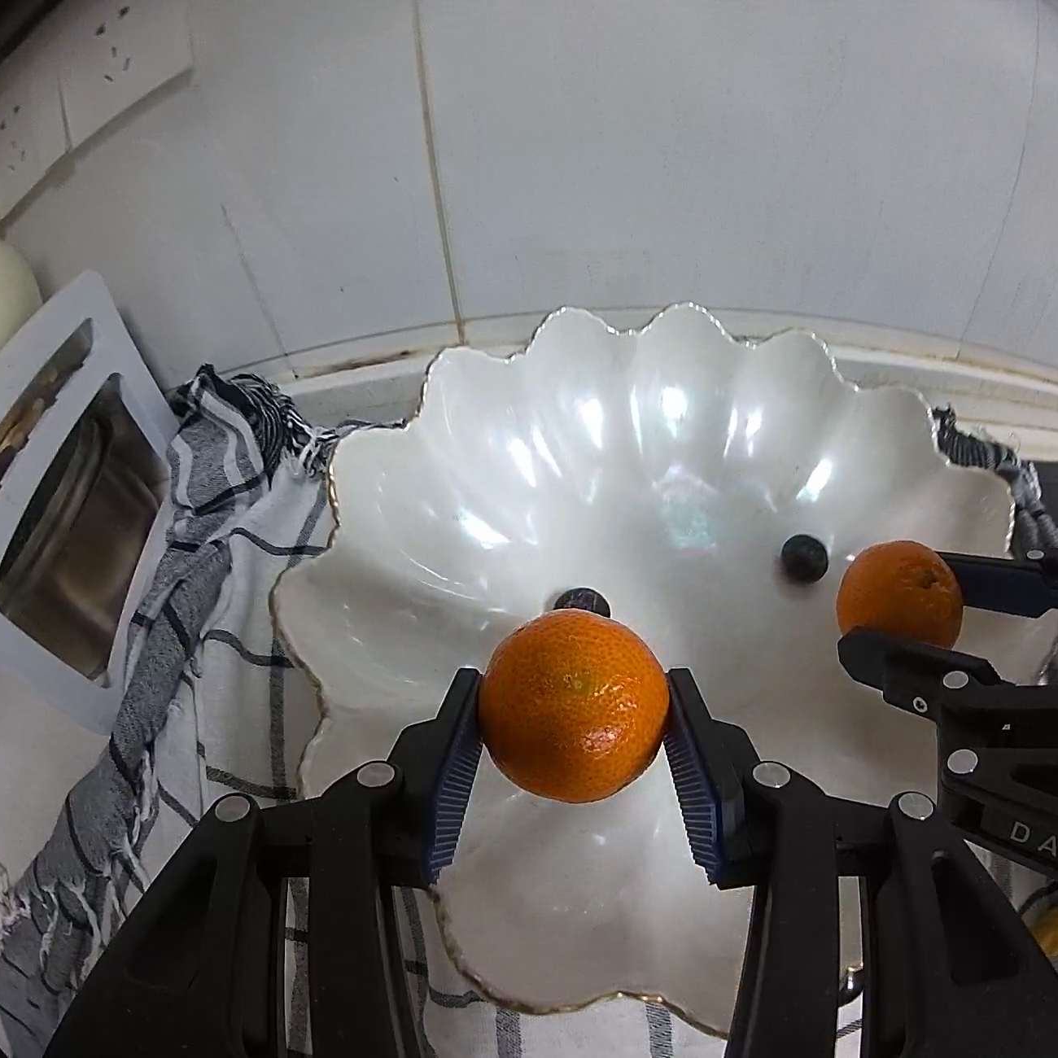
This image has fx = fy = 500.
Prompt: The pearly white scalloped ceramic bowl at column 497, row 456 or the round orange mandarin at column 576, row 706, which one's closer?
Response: round orange mandarin

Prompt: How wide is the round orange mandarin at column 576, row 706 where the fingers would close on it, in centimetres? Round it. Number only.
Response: 4

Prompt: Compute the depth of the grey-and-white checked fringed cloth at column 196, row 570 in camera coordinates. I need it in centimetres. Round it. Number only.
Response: 20

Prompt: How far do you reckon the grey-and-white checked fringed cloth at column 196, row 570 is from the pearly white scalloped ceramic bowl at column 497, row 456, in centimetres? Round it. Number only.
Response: 16

